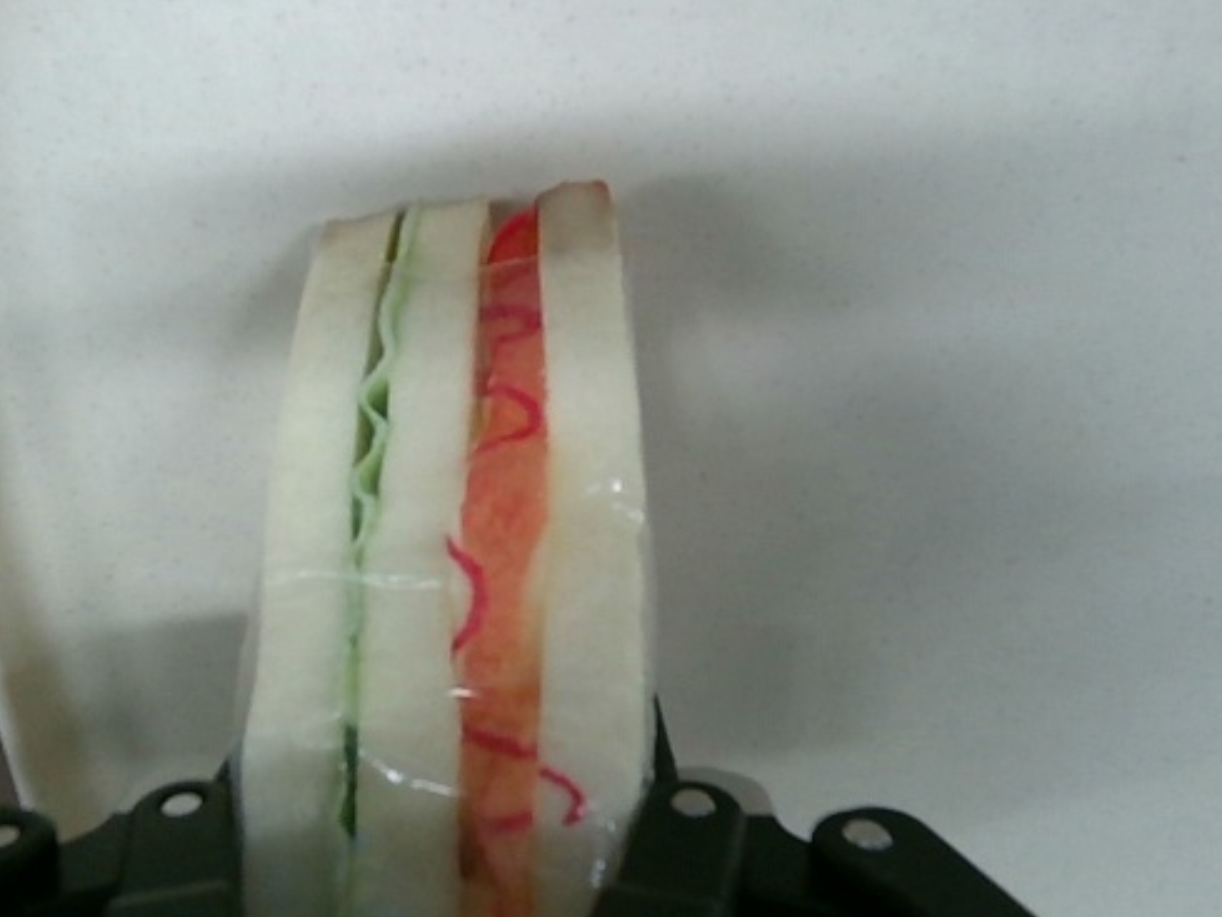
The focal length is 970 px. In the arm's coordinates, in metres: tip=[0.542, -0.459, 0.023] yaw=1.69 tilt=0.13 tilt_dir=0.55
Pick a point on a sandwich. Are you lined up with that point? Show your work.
Sandwich: pixel (451, 543)
Spot straight below the gripper: (473, 655)
Offset right in the picture ≈ -0.001 m
Offset up in the picture ≈ 0.047 m
Picture right, in the arm's axes = (cos(yaw), sin(yaw)) = (cos(1.69), sin(1.69)) = (-0.119, 0.993)
Picture up, in the arm's axes = (-sin(yaw), cos(yaw)) = (-0.993, -0.119)
Move = offset right · picture right + offset up · picture up = -0.001 · (-0.119, 0.993) + 0.047 · (-0.993, -0.119) = (-0.047, -0.007) m
New position = tip + move = (0.542, -0.459) + (-0.047, -0.007) = (0.495, -0.466) m
Distance to move = √((-0.047)² + (-0.007)²) = 0.048 m
Lined up (within 0.02 m)? 0.048 ≥ 0.02, so no
